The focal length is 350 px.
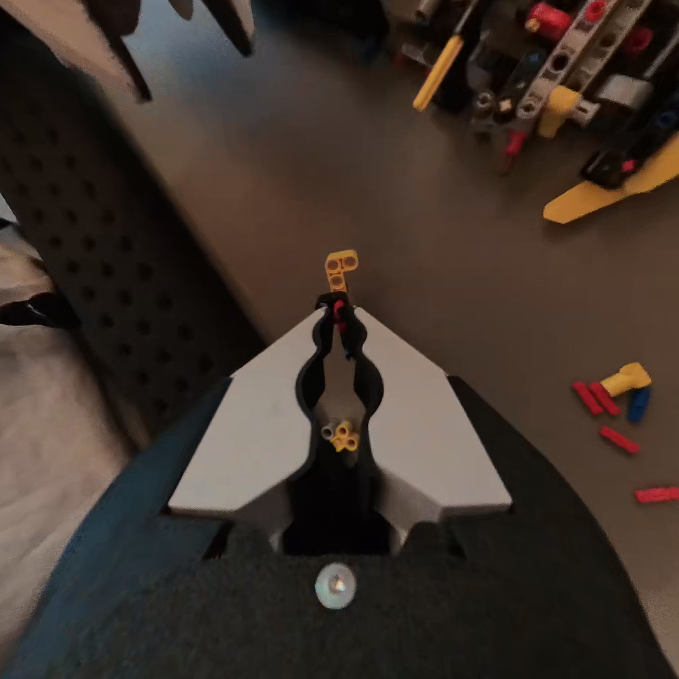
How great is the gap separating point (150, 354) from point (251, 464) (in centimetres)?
17.1

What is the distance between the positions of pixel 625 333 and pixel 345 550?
0.170 metres

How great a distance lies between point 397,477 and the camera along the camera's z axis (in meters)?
0.068

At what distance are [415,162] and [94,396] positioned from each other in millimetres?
262

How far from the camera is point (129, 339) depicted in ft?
0.708

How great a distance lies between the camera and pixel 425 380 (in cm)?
9.4

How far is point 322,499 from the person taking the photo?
0.186 m

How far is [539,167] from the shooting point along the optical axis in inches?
5.92

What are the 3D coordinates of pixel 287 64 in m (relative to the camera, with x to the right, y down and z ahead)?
(-0.027, -0.142, 0.184)

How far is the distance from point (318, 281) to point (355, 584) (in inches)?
6.21

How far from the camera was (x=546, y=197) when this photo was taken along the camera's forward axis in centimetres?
15.1

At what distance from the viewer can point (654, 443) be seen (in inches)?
5.76

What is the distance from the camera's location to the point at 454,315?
169mm

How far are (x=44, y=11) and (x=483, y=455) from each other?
12.9cm

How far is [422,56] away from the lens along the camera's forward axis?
0.152 meters

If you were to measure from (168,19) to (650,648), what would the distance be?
309 mm

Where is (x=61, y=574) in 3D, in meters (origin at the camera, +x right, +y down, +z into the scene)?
(-0.044, 0.037, 0.054)

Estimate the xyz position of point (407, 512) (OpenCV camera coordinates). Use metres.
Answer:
(0.013, 0.034, 0.067)
